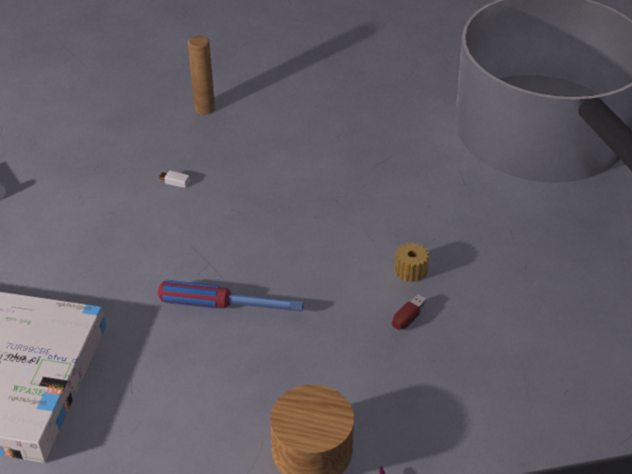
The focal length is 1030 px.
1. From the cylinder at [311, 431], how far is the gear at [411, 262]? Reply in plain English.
Just about 19.5 cm.
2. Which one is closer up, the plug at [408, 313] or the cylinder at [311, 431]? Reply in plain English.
It looks like the cylinder is nearer.
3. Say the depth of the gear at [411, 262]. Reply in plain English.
83.5 cm.
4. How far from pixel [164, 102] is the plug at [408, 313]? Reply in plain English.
That's roughly 36.5 cm.
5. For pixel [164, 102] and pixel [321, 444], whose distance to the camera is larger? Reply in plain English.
Pixel [164, 102], it's more distant.
